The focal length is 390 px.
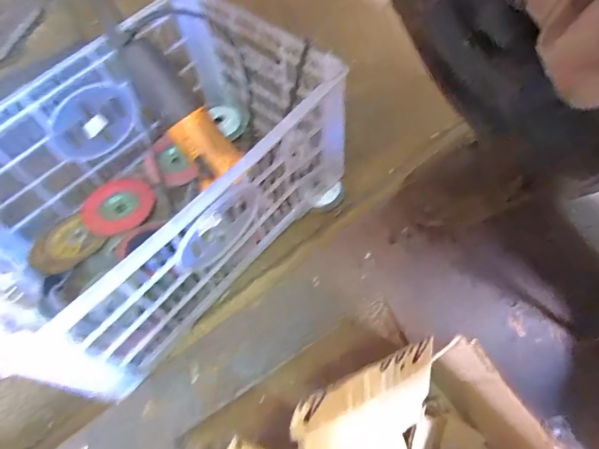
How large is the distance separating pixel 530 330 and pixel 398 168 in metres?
0.275

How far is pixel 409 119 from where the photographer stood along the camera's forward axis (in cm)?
64.0

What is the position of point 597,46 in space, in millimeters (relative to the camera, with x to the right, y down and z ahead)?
(127, -76, 168)

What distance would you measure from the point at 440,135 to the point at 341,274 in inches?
10.81

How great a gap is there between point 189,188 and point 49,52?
0.829 feet

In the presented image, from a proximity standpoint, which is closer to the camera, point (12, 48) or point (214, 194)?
point (214, 194)

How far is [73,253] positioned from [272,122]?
329 millimetres

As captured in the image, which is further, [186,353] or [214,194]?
[186,353]

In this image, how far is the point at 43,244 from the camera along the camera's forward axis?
538 millimetres

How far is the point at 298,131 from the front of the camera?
431 millimetres

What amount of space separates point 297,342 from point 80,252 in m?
0.308

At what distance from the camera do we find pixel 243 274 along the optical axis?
52.1 centimetres

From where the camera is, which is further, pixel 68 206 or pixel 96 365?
pixel 68 206

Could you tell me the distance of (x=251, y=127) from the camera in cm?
62.9

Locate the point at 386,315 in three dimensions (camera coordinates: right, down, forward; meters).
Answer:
(0.110, 0.114, 0.495)

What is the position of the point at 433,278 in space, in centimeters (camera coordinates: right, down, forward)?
(17.3, 6.9, 50.9)

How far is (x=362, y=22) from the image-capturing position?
734mm

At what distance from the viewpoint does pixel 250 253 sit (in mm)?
525

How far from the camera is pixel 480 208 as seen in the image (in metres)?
0.497

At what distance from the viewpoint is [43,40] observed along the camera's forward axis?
530mm

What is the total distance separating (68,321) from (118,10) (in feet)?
2.199

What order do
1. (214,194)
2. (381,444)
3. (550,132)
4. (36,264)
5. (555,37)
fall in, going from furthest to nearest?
(36,264)
(550,132)
(214,194)
(381,444)
(555,37)

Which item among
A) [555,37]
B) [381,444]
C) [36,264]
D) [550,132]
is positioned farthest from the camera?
[36,264]
